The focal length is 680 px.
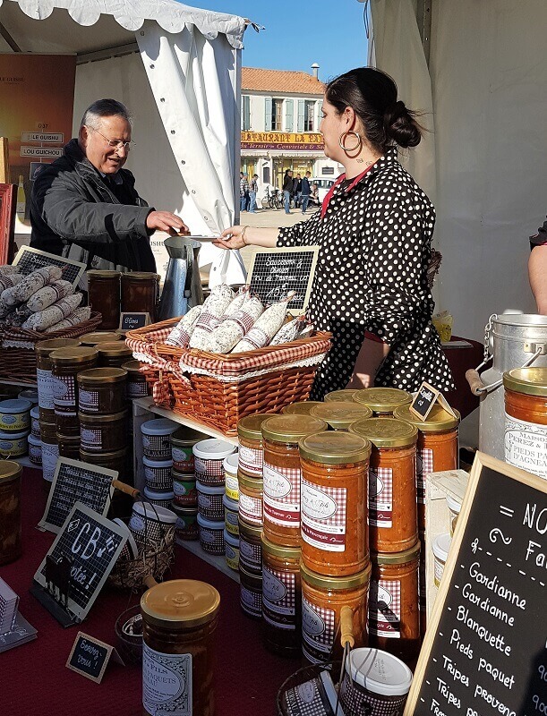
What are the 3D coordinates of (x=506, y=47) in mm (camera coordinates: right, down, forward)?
(1244, -1658, 3615)

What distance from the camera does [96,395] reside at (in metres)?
1.83

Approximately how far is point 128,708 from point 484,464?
736 millimetres

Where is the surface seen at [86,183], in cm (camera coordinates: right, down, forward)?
(-96, -90, 348)

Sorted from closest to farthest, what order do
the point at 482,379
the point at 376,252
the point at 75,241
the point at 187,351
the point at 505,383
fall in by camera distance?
the point at 505,383 → the point at 482,379 → the point at 187,351 → the point at 376,252 → the point at 75,241

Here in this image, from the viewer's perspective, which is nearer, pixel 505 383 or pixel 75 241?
pixel 505 383

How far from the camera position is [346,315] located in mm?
2107

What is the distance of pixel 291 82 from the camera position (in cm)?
4684

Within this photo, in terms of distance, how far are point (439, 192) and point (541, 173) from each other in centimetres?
77

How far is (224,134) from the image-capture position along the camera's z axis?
17.0 ft

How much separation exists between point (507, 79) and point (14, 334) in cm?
289

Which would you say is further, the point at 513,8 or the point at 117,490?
the point at 513,8

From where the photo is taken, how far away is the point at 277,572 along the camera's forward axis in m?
1.27

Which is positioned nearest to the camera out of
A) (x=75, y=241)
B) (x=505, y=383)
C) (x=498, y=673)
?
(x=498, y=673)

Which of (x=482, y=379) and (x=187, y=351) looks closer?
(x=482, y=379)

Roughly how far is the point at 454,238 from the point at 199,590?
3.43 metres

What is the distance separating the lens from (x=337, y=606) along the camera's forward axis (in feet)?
3.68

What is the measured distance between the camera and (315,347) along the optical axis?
1746 mm

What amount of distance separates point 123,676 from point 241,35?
506cm

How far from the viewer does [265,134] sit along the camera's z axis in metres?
44.1

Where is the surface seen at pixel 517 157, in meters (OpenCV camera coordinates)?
(1.31, -1.08, 3.64)

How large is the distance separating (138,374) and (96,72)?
18.0ft

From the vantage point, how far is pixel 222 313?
1793 millimetres
